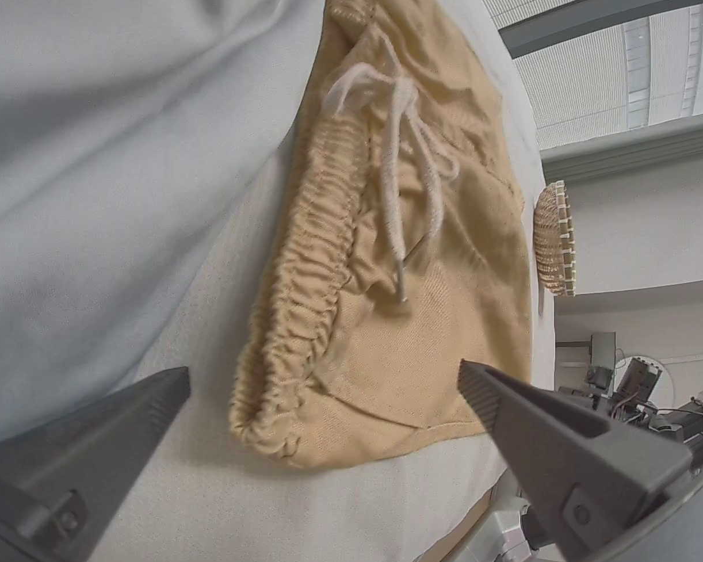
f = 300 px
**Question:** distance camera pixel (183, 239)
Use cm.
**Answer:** 5.9 centimeters.

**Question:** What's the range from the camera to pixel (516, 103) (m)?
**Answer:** 0.721 meters.

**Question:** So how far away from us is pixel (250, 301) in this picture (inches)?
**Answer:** 4.0 inches.

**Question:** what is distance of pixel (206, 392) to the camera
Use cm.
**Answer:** 9.0 centimeters.

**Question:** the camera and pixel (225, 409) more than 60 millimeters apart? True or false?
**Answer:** True.

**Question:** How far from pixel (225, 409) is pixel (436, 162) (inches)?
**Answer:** 5.8 inches.

